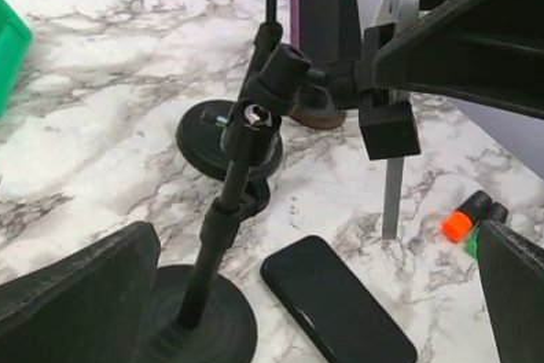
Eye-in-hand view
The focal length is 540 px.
For the fingers to line up with the black clamp stand at x=197, y=337, the hand should shift 9.9 cm to the left.
The depth at the phone at x=350, y=327 is 46.2 cm.
Relative to my fingers, the phone at x=350, y=327 is on my right.
The gripper's remaining advance to be level with the black clamp stand at x=197, y=337 is 7.6 cm.
